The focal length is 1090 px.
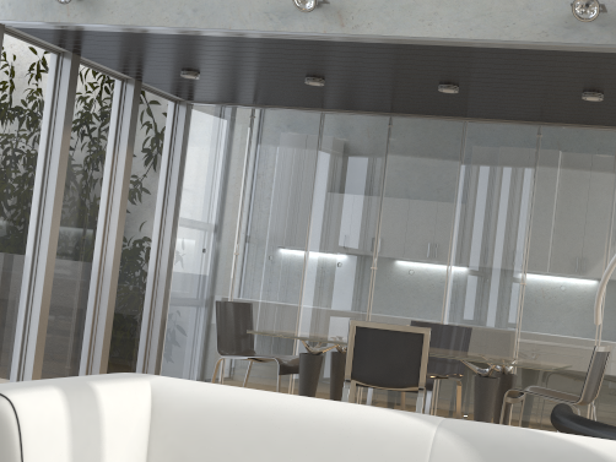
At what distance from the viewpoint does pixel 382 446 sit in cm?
362

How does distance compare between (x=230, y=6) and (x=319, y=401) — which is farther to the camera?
(x=230, y=6)

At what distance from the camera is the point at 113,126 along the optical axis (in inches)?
374

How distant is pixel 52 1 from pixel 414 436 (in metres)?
5.10

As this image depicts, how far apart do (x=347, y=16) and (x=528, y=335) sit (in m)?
3.44

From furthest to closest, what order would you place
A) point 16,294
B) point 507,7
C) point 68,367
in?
point 68,367
point 16,294
point 507,7

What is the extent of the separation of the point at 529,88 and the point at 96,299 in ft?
13.5

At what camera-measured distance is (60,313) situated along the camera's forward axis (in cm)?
903

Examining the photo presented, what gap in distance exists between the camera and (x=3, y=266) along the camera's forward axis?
327 inches

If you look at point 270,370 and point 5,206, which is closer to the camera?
point 5,206

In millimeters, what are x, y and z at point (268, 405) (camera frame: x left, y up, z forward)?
(138, -611, 3836)

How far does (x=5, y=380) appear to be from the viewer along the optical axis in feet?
27.8

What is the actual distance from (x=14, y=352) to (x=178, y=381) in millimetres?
4814

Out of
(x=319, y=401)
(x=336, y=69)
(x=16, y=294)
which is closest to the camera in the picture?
(x=319, y=401)

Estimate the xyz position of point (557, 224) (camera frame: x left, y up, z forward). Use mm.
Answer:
(-2086, 53, 8955)

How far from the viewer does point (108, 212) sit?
31.1ft

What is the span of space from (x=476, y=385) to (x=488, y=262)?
1.98m

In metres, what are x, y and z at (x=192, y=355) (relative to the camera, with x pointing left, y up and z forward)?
(1.05, -1.15, 10.13)

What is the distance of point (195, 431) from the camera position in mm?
3866

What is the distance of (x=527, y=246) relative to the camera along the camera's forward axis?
9024 mm

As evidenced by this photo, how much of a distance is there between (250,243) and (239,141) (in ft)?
3.11

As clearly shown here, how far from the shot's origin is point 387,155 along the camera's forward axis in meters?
9.56

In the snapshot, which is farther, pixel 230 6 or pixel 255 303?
pixel 255 303
